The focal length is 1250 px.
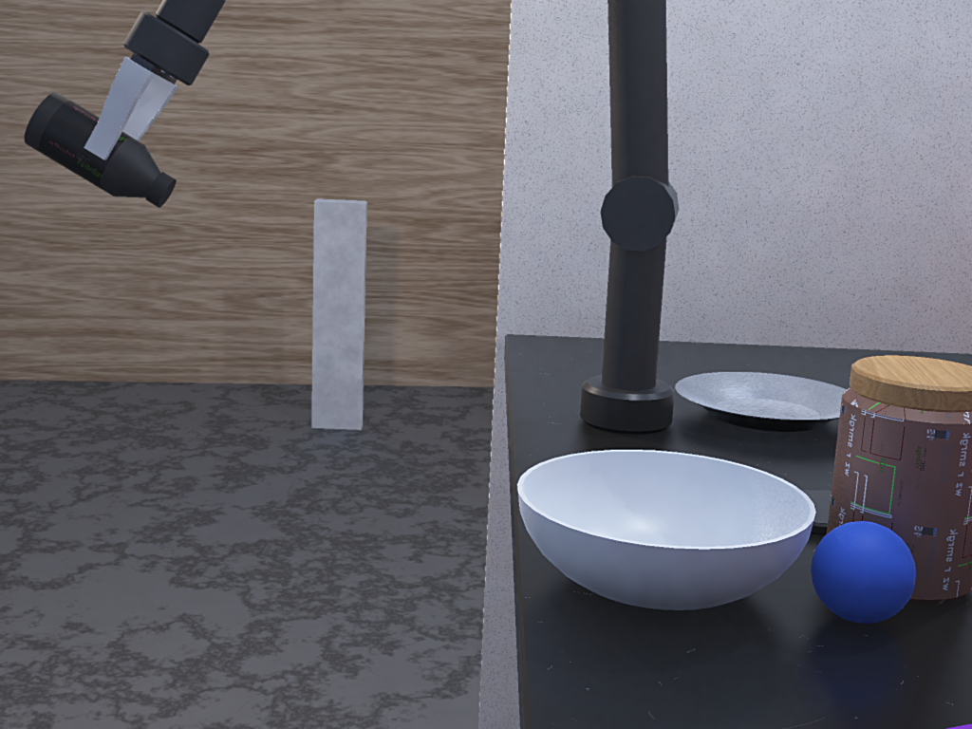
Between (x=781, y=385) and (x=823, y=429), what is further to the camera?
(x=781, y=385)

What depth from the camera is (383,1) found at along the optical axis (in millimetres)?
3599

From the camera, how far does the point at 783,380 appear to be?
1.20 metres

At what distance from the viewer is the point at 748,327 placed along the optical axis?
1436 millimetres

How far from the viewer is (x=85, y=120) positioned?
3.651 ft

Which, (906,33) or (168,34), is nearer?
(168,34)

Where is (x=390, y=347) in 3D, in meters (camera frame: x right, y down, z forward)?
(-0.292, -0.051, 3.838)

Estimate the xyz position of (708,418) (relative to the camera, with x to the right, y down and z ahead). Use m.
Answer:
(0.199, 0.048, 1.121)

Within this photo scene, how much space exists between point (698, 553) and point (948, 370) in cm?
21.1

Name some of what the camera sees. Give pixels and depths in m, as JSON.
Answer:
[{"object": "jar", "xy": [910, 465], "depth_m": 0.714}, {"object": "bowl", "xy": [663, 515], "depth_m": 0.810}]

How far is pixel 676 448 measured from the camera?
1.02 metres

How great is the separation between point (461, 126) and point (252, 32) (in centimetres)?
65.4

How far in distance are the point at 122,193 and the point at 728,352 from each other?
26.27 inches

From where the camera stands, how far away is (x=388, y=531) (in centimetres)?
266.1

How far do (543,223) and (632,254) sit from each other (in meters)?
0.38

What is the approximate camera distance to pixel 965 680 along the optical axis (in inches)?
25.42

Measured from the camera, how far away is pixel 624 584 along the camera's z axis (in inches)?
26.58

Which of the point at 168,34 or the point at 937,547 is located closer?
the point at 937,547
